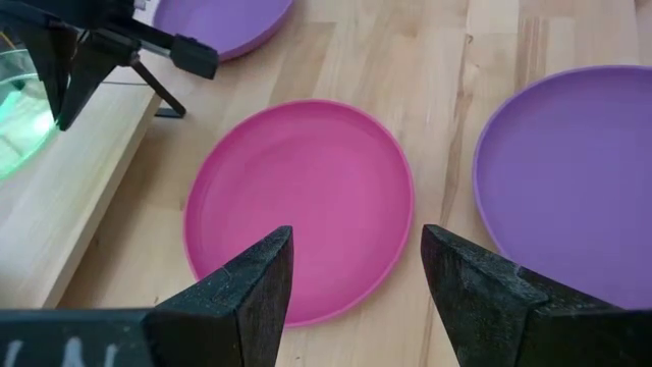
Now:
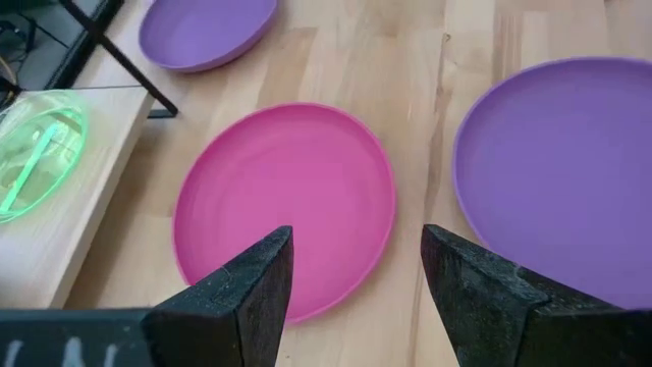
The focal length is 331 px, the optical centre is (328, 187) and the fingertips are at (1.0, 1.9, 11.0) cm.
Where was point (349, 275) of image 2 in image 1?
[364, 277]
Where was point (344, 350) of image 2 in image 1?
[356, 352]
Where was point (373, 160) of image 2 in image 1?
[390, 161]
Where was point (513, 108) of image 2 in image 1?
[537, 115]
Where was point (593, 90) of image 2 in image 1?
[620, 99]
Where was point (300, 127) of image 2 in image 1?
[315, 125]
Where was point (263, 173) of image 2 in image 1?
[276, 170]
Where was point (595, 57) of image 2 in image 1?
[625, 66]
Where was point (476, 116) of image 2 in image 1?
[499, 121]
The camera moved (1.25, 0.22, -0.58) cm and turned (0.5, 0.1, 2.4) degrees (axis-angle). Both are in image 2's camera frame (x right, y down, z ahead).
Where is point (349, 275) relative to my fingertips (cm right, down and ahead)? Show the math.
Same point in image 1: (364, 277)
Lens distortion: small
Without the rotation = (364, 277) rotated by (-0.5, -0.1, -2.4) degrees = (367, 279)
Shift in x = 367 − 349 = 18 px
Pixels from centre = 367 − 328 = 39 px
Depth = (focal length × move right − pixels from centre × move ahead) ÷ shift = (331 × 1.25 − 39 × (-0.58)) ÷ 18 = (413.75 − (-22.62)) ÷ 18 = 436.37 ÷ 18 = 24.2 cm
Right of the camera = (x − centre x) × depth ÷ focal length = (349 − 328) × 24.2 ÷ 331 = 1.5 cm
Down from the camera = (y − centre y) × depth ÷ focal length = (275 − 187) × 24.2 ÷ 331 = 6.4 cm
From the fingertips = (right, down, depth) − fingertips = (1.5, 6.4, 24.2) − (1.0, 1.9, 11.0) = (0.5, 4.5, 13.2) cm
Is that point where the fingertips would close? no
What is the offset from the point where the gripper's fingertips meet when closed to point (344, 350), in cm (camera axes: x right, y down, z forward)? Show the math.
Same point in image 1: (356, 352)
Lens distortion: small
Without the rotation = (356, 352) rotated by (-0.5, -0.1, -2.4) degrees = (363, 354)
Shift in x = 363 − 344 = 19 px
Pixels from centre = 363 − 328 = 35 px
Depth = (focal length × move right − pixels from centre × move ahead) ÷ shift = (331 × 1.25 − 35 × (-0.58)) ÷ 19 = (413.75 − (-20.3)) ÷ 19 = 434.05 ÷ 19 = 22.8 cm
Right of the camera = (x − centre x) × depth ÷ focal length = (344 − 328) × 22.8 ÷ 331 = 1.1 cm
Down from the camera = (y − centre y) × depth ÷ focal length = (350 − 187) × 22.8 ÷ 331 = 11.2 cm
From the fingertips = (right, down, depth) − fingertips = (1.1, 11.2, 22.8) − (1.0, 1.9, 11.0) = (0.1, 9.3, 11.8) cm
Is that point where the fingertips would close? no
